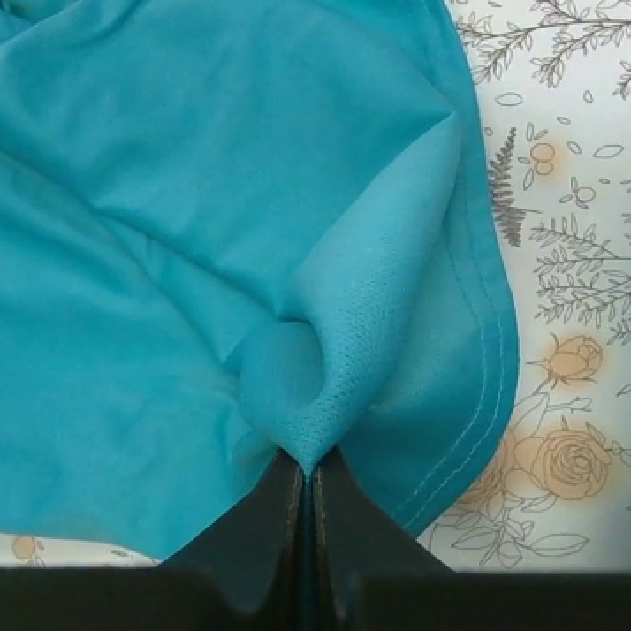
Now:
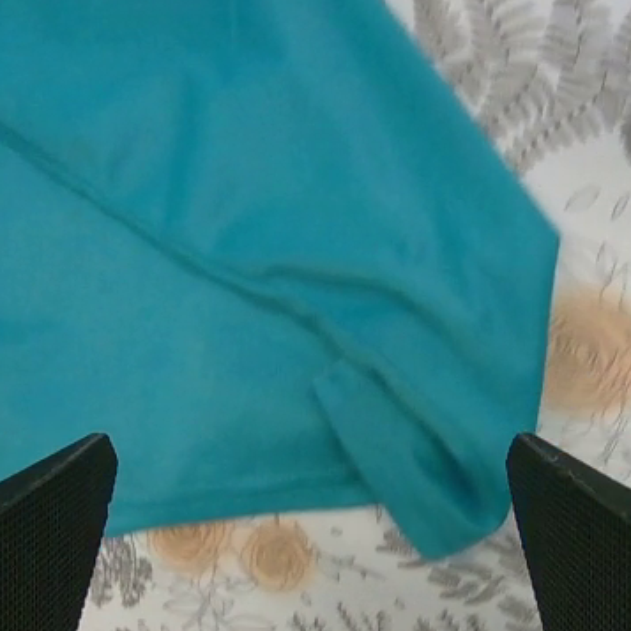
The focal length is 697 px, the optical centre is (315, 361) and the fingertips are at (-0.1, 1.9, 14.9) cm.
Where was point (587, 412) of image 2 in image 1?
[476, 505]
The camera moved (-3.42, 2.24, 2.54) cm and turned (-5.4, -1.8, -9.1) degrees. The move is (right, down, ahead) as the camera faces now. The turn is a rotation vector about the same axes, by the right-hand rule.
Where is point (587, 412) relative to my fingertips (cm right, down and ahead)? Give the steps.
In image 1: (476, 505)
Lens distortion: small
Corrected for the turn = (476, 505) rotated by (5.4, 1.8, 9.1) degrees = (477, 464)
Shift in x = 477 - 587 = -110 px
Pixels from centre = 477 - 315 = 162 px
Depth = (focal length * move right - pixels from centre * move ahead) / shift = (697 * (-3.42) - 162 * 2.54) / (-110) = (-2383.74 - 411.48) / (-110) = -2795.22 / (-110) = 25.4 cm
Right of the camera = (x - centre x) * depth / focal length = (587 - 315) * 25.4 / 697 = 9.9 cm
Down from the camera = (y - centre y) * depth / focal length = (412 - 361) * 25.4 / 697 = 1.9 cm
Offset = (right, down, depth) - fingertips = (9.9, 1.9, 25.4) - (-0.1, 1.9, 14.9) = (10.0, 0.0, 10.5) cm
Between the fingers? no
